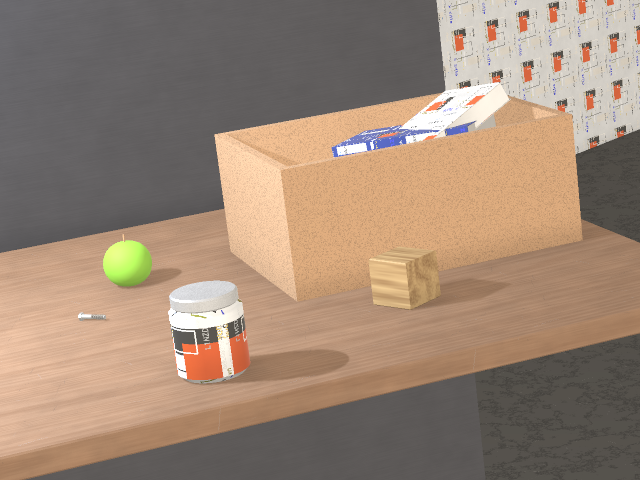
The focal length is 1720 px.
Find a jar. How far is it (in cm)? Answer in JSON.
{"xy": [208, 332], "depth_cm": 187.4}
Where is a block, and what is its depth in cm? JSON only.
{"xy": [404, 278], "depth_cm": 205.7}
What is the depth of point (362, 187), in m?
2.153
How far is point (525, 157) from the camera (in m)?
2.219
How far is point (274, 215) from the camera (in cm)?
217.8
